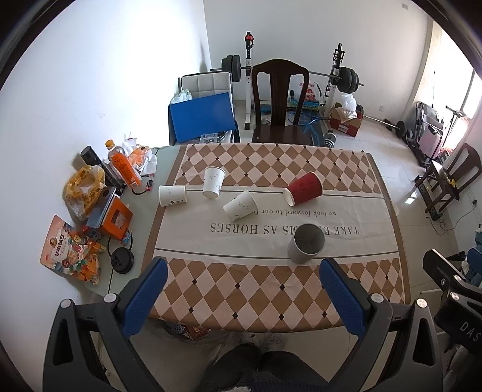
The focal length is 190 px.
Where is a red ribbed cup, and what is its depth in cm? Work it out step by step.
Pixel: (305, 188)
Edge pixels: (297, 178), (308, 201)
Size in the image = √((308 - 297)² + (201 - 178)²) = 25 px
True size ≈ 7.9 cm
Distance from the camera = focal length · true size / size in the image = 190 · 7.9 / 25 = 60.0 cm
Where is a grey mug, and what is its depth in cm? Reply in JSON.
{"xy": [307, 242], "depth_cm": 48.8}
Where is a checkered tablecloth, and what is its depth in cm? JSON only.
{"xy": [271, 289], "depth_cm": 46.4}
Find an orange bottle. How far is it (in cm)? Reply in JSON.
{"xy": [121, 164], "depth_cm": 56.5}
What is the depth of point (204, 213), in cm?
60.6
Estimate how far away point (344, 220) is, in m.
0.562
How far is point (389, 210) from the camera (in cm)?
56.5
